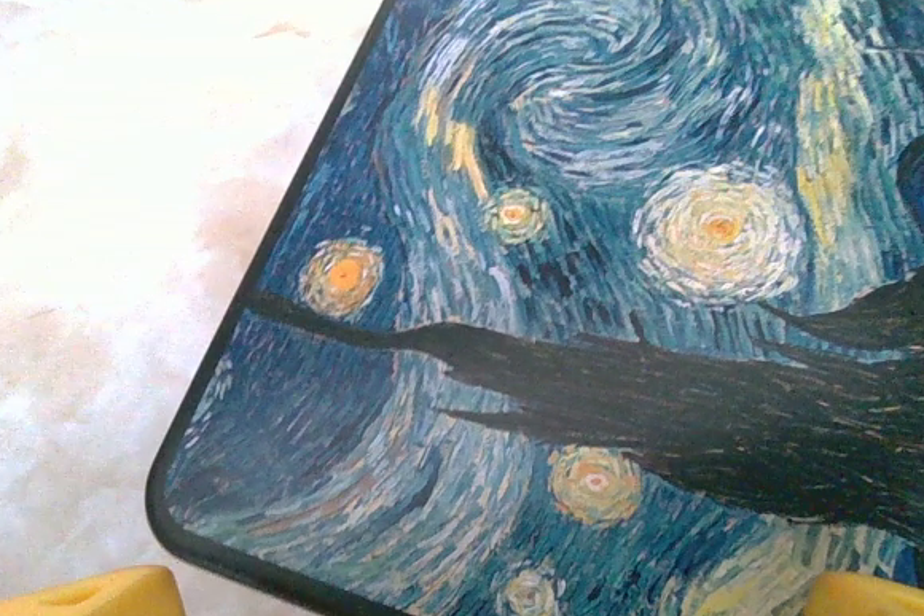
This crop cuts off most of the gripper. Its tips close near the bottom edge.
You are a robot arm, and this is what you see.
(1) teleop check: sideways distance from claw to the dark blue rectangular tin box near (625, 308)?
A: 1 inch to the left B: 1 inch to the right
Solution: B
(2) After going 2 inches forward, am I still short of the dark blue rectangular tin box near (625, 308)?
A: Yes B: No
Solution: B
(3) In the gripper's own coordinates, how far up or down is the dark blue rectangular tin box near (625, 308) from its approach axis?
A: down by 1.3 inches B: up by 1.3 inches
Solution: B
